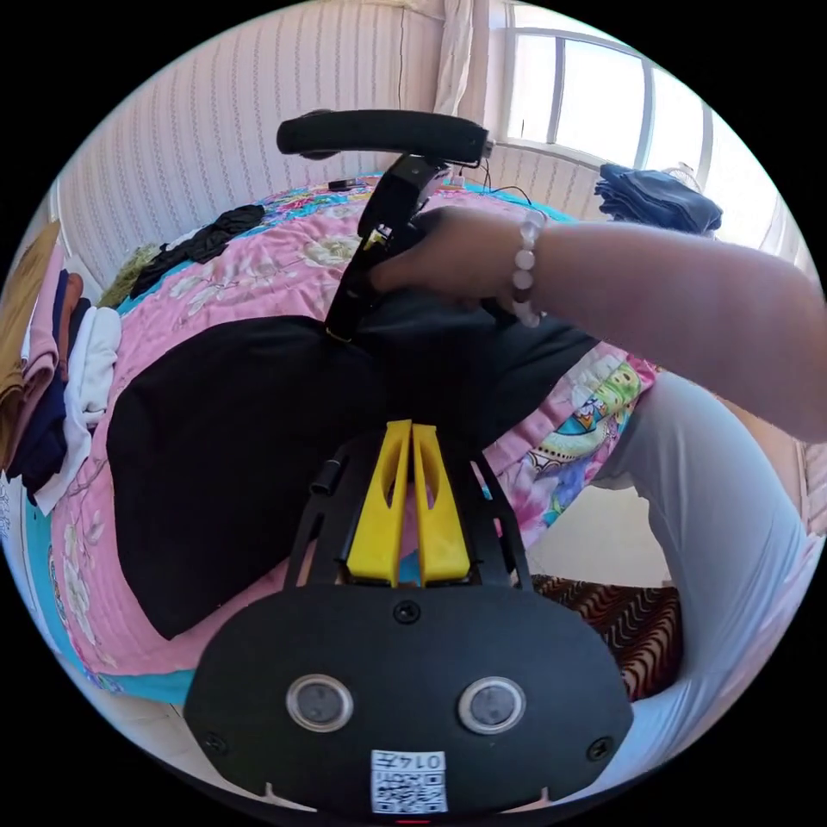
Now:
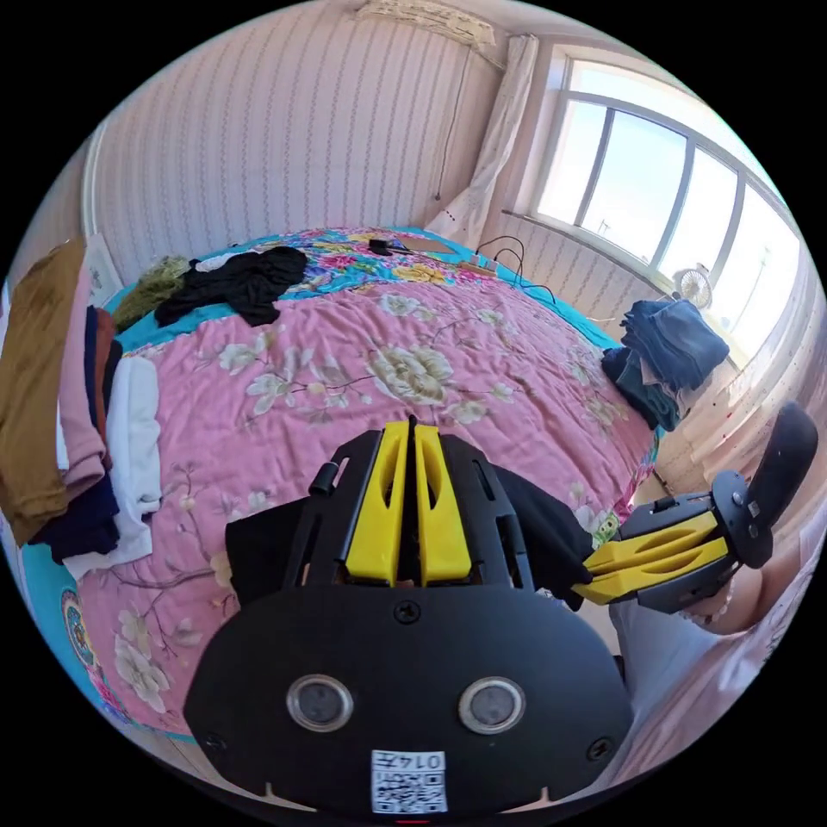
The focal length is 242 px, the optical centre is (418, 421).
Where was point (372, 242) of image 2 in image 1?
[331, 184]
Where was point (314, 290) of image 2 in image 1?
[267, 226]
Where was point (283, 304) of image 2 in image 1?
[236, 241]
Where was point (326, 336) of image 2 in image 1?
[266, 245]
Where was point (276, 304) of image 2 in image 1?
[229, 243]
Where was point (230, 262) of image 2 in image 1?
[196, 234]
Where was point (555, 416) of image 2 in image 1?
hidden
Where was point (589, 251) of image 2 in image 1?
[566, 163]
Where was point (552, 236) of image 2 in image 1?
[525, 155]
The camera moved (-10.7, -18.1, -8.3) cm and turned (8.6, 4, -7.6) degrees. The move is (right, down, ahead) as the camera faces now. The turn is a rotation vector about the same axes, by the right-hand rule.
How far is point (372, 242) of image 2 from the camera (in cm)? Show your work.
Same point in image 1: (331, 184)
Lens distortion: too large to triangulate
Estimated depth ~ 103.5 cm
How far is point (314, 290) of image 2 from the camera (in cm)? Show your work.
Same point in image 1: (267, 226)
Lens distortion: too large to triangulate
Estimated depth ~ 68.5 cm
